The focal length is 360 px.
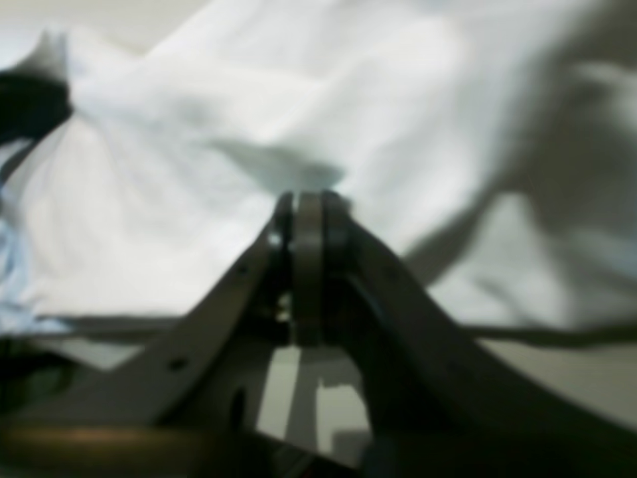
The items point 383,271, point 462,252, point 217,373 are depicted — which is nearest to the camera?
point 217,373

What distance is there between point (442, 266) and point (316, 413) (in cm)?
8.3

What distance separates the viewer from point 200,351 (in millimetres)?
61

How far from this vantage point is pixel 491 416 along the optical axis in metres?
0.050

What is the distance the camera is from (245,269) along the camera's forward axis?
0.086 metres

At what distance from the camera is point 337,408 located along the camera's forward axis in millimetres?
150

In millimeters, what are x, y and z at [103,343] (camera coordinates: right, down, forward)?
(-135, 66, 226)

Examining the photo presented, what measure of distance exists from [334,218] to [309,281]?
0.019 m

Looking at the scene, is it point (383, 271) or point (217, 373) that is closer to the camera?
point (217, 373)

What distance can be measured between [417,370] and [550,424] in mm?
19

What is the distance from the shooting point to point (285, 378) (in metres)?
0.164

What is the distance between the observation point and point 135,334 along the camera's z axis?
0.673ft

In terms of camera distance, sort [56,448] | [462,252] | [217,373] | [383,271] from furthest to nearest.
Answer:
[462,252] > [383,271] > [217,373] > [56,448]

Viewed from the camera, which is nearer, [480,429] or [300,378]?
[480,429]

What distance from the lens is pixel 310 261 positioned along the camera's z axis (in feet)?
0.304

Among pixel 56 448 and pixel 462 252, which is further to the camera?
pixel 462 252

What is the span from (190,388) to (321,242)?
49 millimetres

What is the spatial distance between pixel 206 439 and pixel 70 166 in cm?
27.4

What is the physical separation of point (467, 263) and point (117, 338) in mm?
200

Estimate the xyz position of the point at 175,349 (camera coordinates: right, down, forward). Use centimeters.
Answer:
(-2.4, 1.9, 6.2)

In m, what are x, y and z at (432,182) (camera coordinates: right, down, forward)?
(0.040, -0.020, 0.128)

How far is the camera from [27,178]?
28.0 centimetres

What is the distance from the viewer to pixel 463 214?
0.127 metres
